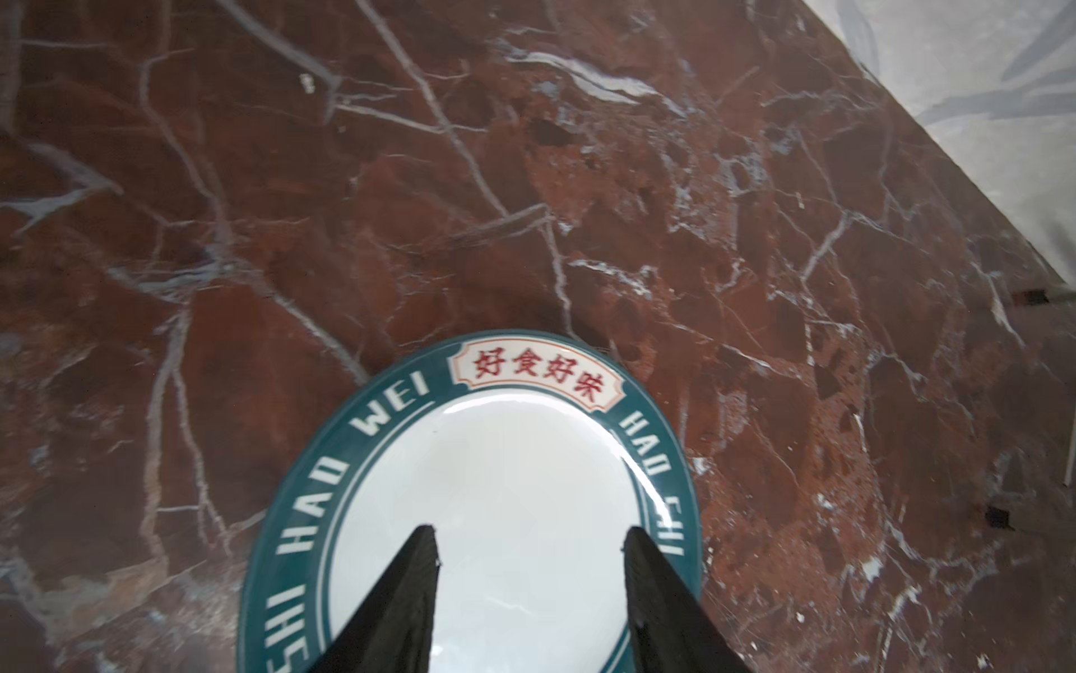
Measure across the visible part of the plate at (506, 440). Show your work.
Physical size ~ 19.2 cm
Edges: (274, 501), (696, 501)
Size in the image = 696 - 274 = 422 px
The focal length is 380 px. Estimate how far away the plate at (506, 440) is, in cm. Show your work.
Depth = focal length * physical size / size in the image = 380 * 19.2 / 422 = 17.3 cm
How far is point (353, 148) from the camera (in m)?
0.179
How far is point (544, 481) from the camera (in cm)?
19.0
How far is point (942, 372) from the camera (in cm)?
33.0
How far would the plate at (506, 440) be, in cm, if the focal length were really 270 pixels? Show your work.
Depth = focal length * physical size / size in the image = 270 * 19.2 / 422 = 12.3 cm
